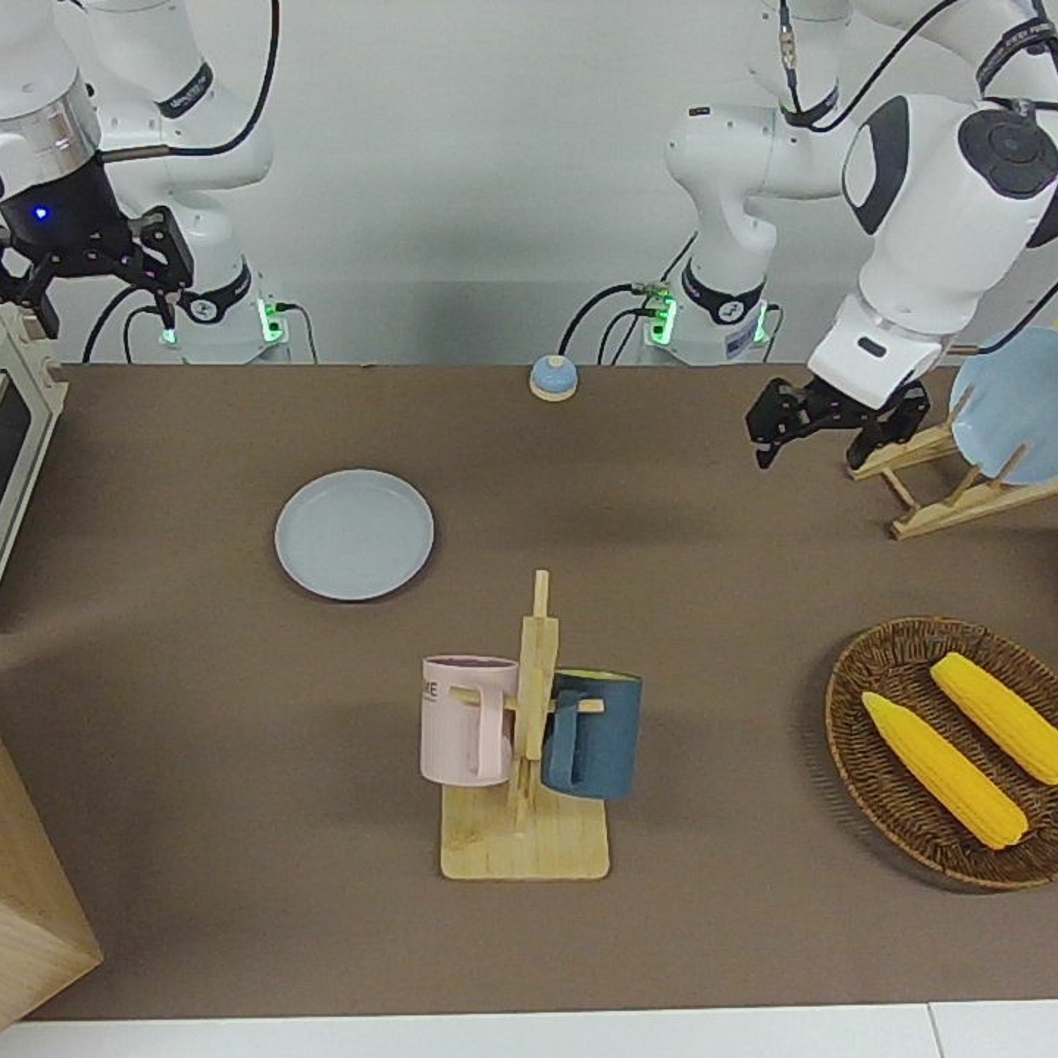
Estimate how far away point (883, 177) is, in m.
0.650
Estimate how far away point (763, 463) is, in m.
0.850
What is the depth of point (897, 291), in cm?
65.8
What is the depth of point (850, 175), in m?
0.704
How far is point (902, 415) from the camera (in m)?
0.810
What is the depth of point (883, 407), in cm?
75.1
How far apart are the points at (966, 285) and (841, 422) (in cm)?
19.1
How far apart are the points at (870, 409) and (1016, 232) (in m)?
0.184
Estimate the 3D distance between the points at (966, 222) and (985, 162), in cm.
3.7
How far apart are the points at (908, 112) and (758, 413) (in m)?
0.259
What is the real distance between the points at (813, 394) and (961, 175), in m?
0.228
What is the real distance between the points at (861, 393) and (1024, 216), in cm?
15.1
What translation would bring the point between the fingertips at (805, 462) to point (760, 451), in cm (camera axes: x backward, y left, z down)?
2.8, 5.3, -0.8
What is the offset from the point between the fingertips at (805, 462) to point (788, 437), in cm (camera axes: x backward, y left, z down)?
5.6, 3.6, -1.9
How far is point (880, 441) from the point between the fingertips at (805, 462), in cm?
7.0
